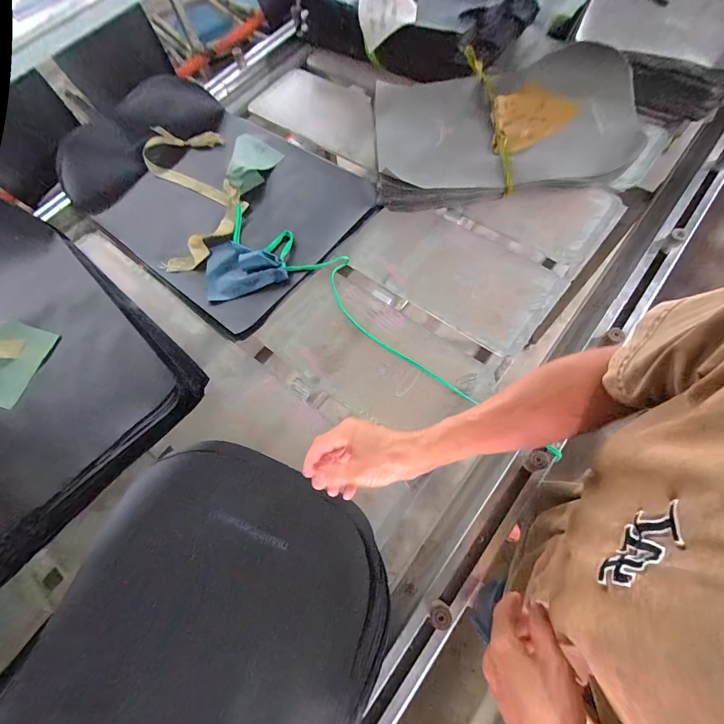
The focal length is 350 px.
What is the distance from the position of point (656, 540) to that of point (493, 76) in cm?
91.9

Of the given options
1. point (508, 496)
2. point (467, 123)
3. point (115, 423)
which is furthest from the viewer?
point (467, 123)

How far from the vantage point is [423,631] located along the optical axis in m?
0.418

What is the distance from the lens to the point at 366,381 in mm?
575

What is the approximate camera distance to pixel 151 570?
400mm

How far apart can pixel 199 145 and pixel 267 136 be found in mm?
166

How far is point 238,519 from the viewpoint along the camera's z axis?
0.424m

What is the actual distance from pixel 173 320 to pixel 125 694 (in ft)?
1.724

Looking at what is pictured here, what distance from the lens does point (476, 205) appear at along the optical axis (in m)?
0.675

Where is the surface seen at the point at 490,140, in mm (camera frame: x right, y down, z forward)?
(252, -433, 688)

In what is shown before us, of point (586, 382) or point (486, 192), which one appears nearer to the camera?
point (586, 382)

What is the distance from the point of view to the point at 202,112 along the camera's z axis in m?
0.892

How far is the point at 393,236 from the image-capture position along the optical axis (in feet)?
2.216

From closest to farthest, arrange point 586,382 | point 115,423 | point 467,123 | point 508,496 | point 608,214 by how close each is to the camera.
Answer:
point 586,382
point 508,496
point 115,423
point 608,214
point 467,123

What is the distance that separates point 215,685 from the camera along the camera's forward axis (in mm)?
364

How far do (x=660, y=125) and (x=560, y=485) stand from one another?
708 millimetres

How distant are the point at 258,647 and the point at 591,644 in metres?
0.318

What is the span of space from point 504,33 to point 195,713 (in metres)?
1.223

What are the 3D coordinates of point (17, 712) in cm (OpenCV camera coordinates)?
(-34.7, 35.2, 35.3)

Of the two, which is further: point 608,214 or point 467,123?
point 467,123

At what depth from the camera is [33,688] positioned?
358 millimetres

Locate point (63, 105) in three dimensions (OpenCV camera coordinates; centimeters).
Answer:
(-115.7, -99.6, 136.0)

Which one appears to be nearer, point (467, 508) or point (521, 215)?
point (467, 508)
